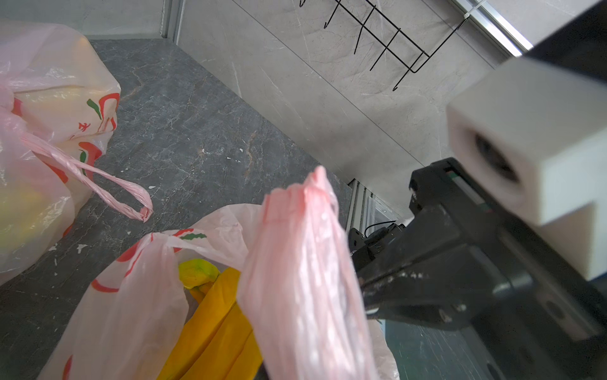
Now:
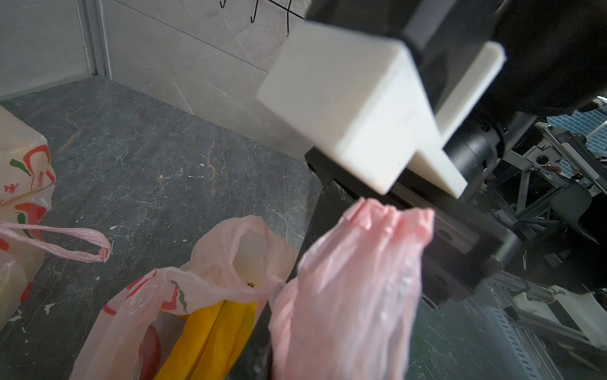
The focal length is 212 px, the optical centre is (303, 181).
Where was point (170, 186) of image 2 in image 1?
[208, 163]
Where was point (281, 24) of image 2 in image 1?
[352, 37]
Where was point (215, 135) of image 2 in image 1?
[258, 124]
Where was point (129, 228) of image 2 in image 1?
[165, 192]
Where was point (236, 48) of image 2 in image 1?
[300, 47]
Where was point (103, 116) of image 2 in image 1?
[164, 78]
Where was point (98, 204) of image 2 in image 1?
[143, 161]
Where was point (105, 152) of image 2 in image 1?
[159, 113]
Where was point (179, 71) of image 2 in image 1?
[240, 54]
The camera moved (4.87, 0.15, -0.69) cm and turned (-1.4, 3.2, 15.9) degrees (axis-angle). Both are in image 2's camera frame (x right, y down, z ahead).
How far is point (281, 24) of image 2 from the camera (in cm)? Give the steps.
Match in image 1: (352, 37)
Lens distortion: small, but non-square pixels can throw off triangulation
Depth ≈ 54.1 cm
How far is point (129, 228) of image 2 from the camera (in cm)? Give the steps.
Match in image 1: (165, 192)
Lens distortion: small
Corrected for the turn = (165, 192) rotated by (1.4, -3.2, -15.9) degrees = (156, 228)
Shift in x = 156 − 129 = 27 px
Pixels from centre = 156 − 303 = -147 px
Depth = (focal length × move right − pixels from centre × move ahead) / shift = (212 × 4.87 − (-147) × (-0.69)) / 27 = (1032.44 − 101.43) / 27 = 931.01 / 27 = 34.5 cm
